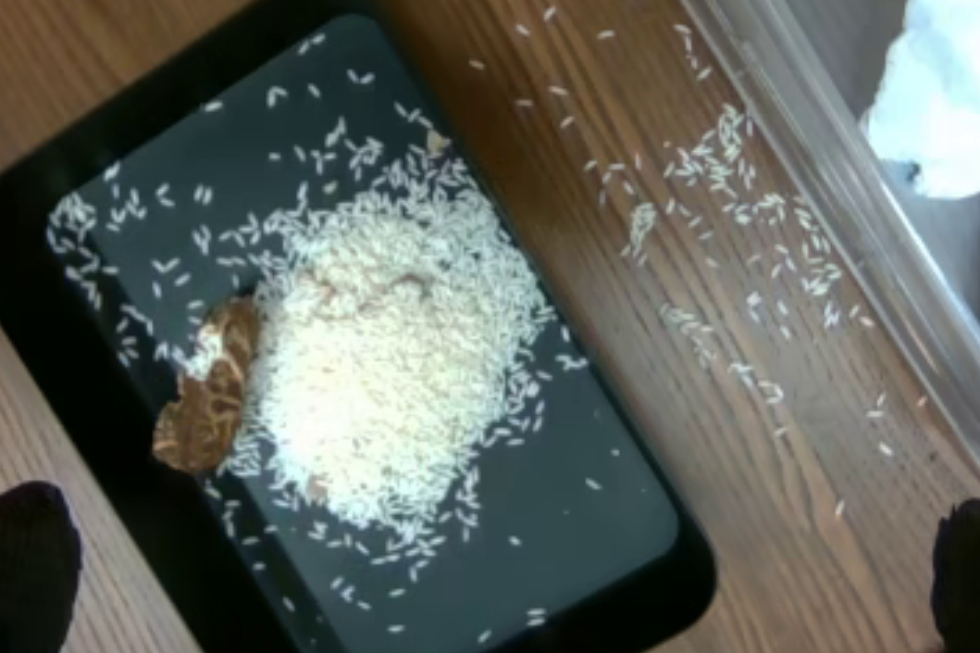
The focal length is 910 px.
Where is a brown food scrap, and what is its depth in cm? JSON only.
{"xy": [195, 423], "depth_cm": 34.7}
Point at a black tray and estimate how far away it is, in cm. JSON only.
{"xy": [584, 548], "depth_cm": 36.0}
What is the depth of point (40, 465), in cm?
38.2
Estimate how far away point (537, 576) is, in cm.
36.3
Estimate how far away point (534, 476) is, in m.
0.36
